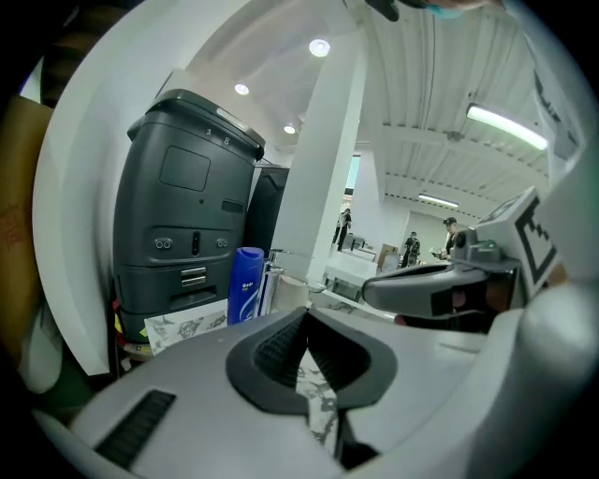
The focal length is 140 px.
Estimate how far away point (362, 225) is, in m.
5.488
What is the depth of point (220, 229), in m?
0.540
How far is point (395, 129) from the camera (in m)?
1.712
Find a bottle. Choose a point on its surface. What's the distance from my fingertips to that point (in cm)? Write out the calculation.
Where the fingertips would meet: pixel (311, 304), depth ≈ 11.0 cm
Bottle: pixel (246, 283), depth ≈ 19.1 cm
Forward = object depth - fingertip depth = 19.1 - 11.0 = 8.1 cm
Right of the fingertips ≈ -8.8 cm
Down from the fingertips ≈ 1.1 cm
Distance = √(forward² + right² + down²) = √(8.1² + (-8.8)² + 1.1²) = 12.0 cm
